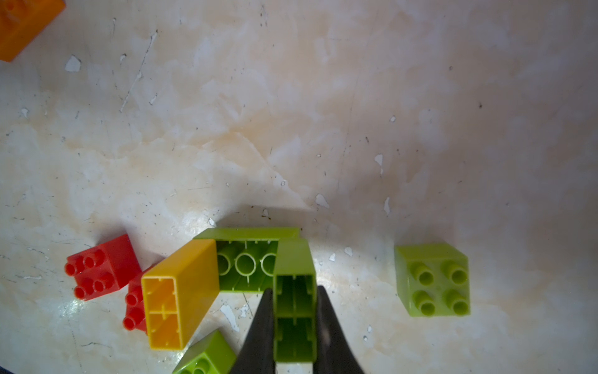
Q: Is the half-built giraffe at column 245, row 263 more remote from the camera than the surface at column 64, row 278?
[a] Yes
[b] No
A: [b]
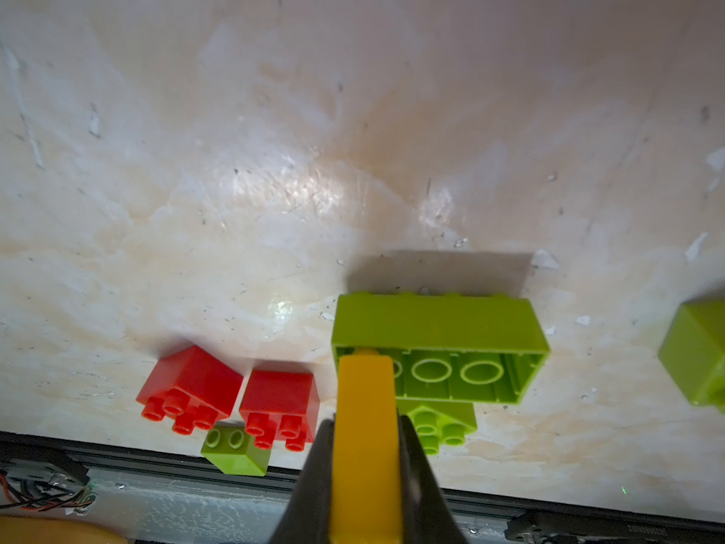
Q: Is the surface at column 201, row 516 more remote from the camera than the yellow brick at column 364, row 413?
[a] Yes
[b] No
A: [a]
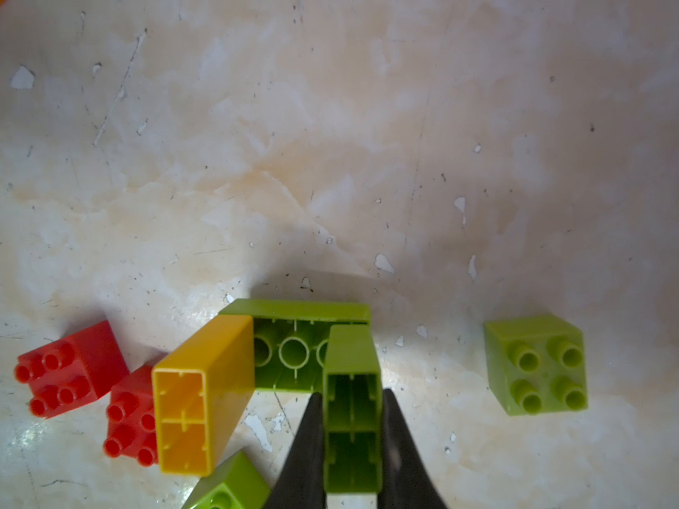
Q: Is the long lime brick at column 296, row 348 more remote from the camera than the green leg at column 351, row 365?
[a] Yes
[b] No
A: [a]
